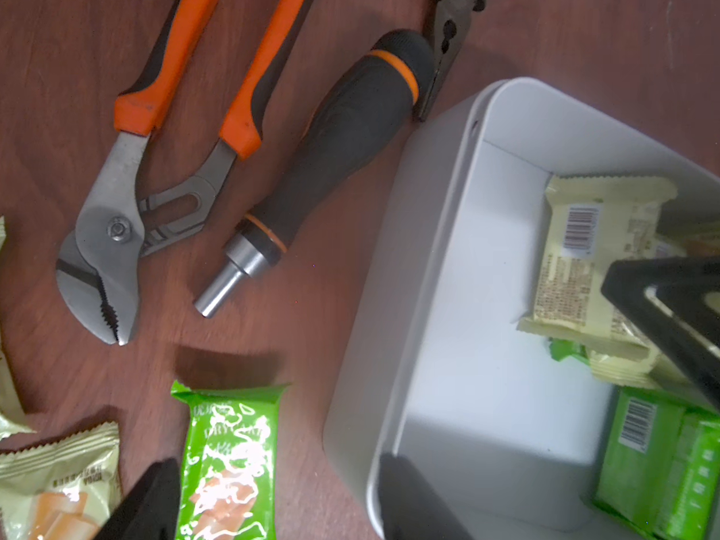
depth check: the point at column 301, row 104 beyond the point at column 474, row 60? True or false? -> false
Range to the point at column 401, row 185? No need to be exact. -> approx. 202 millimetres
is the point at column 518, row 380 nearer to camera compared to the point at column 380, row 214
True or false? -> false
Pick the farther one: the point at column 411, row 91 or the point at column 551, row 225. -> the point at column 551, row 225
